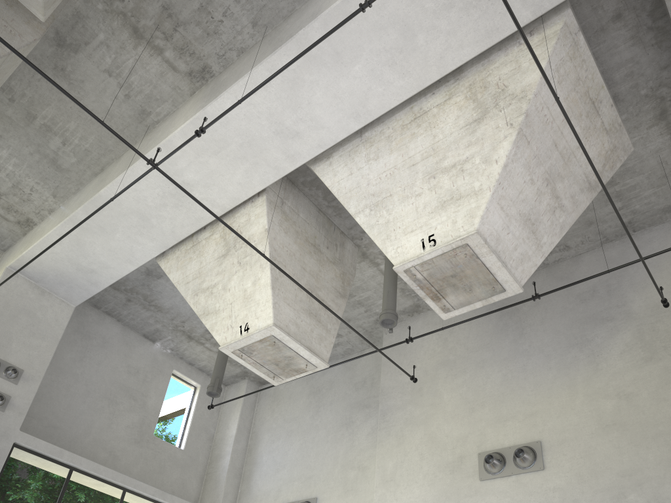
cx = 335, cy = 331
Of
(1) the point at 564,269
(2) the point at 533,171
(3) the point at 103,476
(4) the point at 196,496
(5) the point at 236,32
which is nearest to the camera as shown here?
(2) the point at 533,171

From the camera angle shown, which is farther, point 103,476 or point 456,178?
point 103,476

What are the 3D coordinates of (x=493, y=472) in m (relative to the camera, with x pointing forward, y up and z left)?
(8.81, -2.16, -2.41)

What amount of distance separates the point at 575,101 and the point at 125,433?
10387 mm

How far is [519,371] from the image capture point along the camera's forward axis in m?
9.52

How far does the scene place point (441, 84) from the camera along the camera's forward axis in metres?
7.08

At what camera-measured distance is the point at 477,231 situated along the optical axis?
624cm

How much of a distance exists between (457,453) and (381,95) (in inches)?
222

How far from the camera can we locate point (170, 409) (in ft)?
125

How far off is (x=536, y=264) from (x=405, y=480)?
15.0 feet

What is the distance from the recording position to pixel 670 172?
8.47 metres

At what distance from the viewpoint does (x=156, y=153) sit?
670 centimetres

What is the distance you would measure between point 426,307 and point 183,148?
18.7 feet

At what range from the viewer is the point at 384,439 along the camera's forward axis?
34.9 feet

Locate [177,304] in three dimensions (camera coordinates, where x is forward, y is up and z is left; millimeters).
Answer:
(12285, 569, 3364)

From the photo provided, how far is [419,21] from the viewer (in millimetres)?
6330

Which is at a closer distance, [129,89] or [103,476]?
[129,89]

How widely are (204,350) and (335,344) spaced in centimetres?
319

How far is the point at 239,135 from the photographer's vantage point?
7.76m

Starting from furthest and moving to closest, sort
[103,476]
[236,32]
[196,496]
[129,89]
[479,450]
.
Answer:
1. [196,496]
2. [103,476]
3. [479,450]
4. [129,89]
5. [236,32]

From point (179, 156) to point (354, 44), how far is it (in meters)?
2.99

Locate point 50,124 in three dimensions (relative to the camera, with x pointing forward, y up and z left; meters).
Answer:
(8.82, 3.18, 4.37)

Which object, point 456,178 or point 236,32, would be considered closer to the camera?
point 456,178
